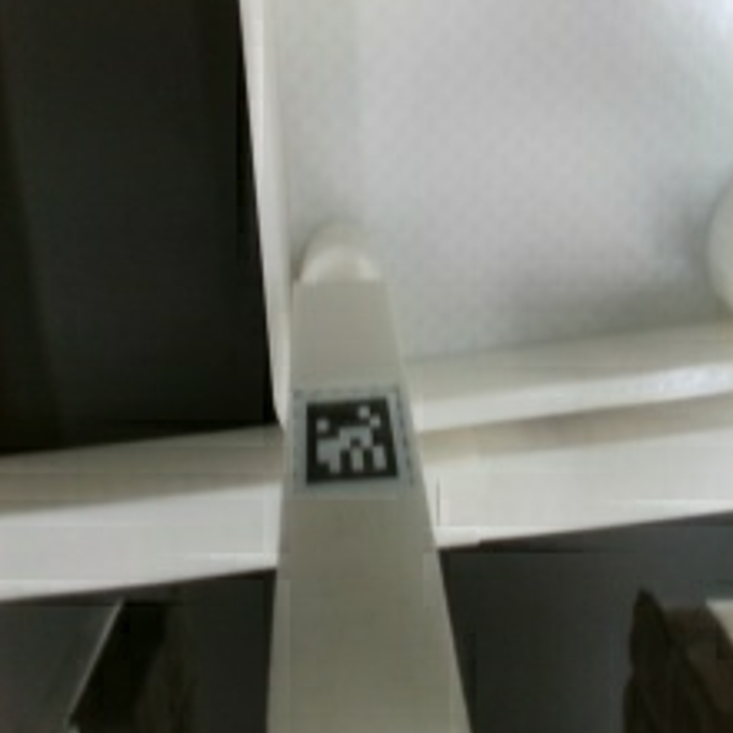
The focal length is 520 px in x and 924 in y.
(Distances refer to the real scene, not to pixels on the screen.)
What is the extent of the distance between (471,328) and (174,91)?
0.124 metres

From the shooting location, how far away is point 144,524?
195mm

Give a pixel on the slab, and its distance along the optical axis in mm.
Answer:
(498,144), 199 mm

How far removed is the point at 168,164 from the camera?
7.79 inches

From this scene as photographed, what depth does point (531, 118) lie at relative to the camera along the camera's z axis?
0.197 m

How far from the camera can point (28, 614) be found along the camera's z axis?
235 mm

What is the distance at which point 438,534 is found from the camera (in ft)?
0.666

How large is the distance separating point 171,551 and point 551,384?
0.147 m

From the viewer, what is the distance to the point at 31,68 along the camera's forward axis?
18.9cm

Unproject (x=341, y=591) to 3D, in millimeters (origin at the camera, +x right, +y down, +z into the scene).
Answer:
(-5, 23, 96)

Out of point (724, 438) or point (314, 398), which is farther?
point (724, 438)

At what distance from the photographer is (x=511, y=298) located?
0.694ft

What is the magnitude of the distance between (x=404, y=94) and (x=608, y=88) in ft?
0.250

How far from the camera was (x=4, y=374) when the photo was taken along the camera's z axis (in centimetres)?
21.2

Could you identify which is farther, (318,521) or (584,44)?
(584,44)

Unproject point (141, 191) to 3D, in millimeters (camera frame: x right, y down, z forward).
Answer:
(-84, -37, 199)

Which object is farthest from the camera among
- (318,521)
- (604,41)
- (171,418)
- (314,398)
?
(171,418)

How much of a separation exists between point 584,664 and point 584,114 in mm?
146
